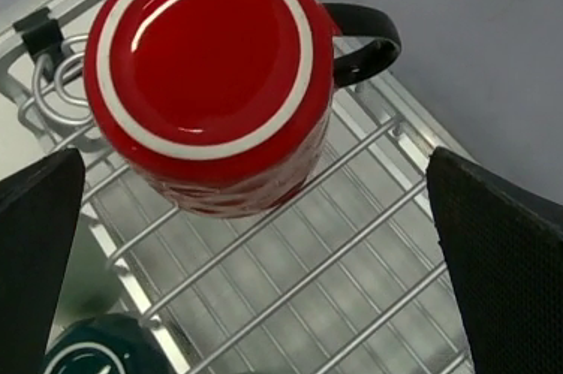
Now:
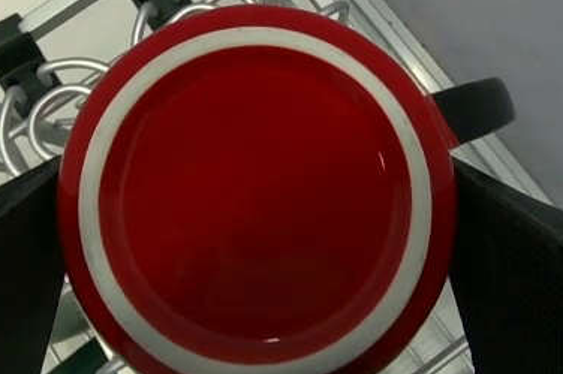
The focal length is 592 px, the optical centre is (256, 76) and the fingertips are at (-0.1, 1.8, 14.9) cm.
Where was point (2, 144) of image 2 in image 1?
[37, 96]
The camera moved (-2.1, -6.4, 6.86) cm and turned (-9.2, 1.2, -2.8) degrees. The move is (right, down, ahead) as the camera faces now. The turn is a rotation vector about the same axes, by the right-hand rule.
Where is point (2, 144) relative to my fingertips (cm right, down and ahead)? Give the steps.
Same point in image 1: (37, 96)
Lens distortion: small
Without the rotation = (37, 96) rotated by (9.2, -1.2, 2.8) degrees = (22, -11)
Shift in y = -11 - 144 = -155 px
Pixels from centre = -11 - 76 = -87 px
Depth = (focal length * move down - pixels from centre * move ahead) / shift = (592 * (-6.4) - (-87) * 6.86) / (-155) = (-3788.8 - (-596.82)) / (-155) = -3191.98 / (-155) = 20.6 cm
Right of the camera = (x - centre x) * depth / focal length = (2 - 256) * 20.6 / 592 = -8.8 cm
Down from the camera = (y - centre y) * depth / focal length = (144 - 76) * 20.6 / 592 = 2.4 cm
From the fingertips = (right, down, depth) - fingertips = (-8.8, 2.4, 20.6) - (-0.1, 1.8, 14.9) = (-8.7, 0.6, 5.7) cm
If I closed now, would that point be between the fingertips? no
